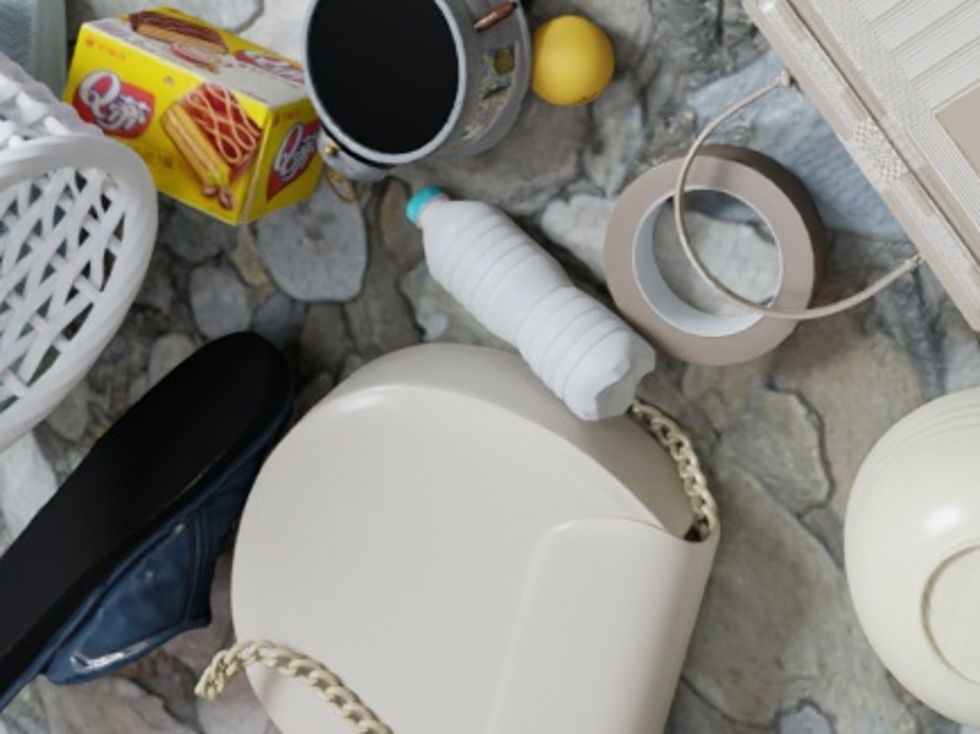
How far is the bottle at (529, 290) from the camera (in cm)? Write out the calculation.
Opposite edges: (414, 194), (633, 399)
Physical span ≈ 13.5 cm
Apparent span = √((633 − 414)² + (399 − 194)²) = 300 px
Focal length ≈ 2070 px
Depth = focal length × physical span / apparent span = 2070 × 13.5 / 300 = 93.2 cm
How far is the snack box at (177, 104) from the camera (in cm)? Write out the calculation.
Opposite edges: (72, 52), (322, 169)
Physical span ≈ 12.9 cm
Apparent span = √((322 − 72)² + (169 − 52)²) = 276 px
Depth = focal length × physical span / apparent span = 2070 × 12.9 / 276 = 96.8 cm
